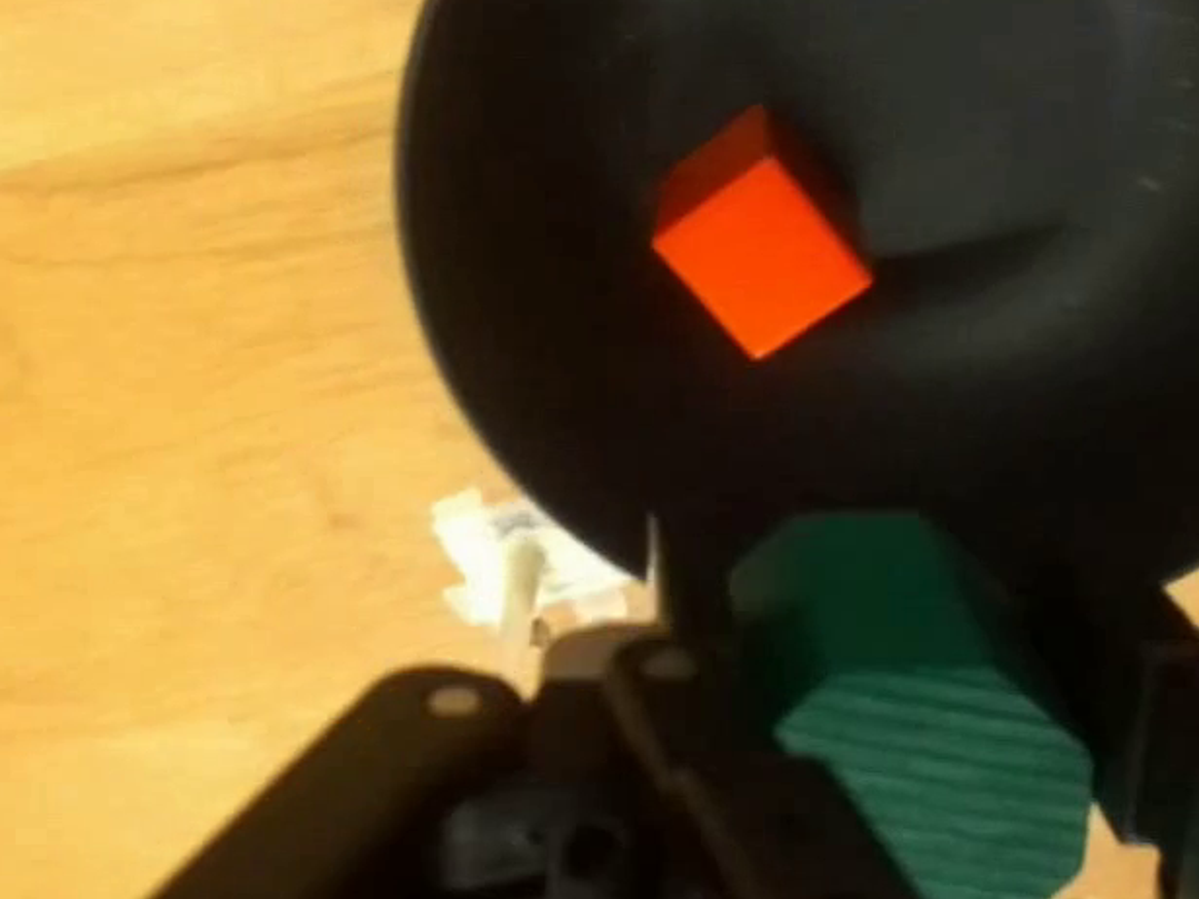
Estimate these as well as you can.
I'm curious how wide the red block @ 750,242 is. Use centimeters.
Looks like 4.1 centimeters.

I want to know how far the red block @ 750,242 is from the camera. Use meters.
Around 0.263 meters.

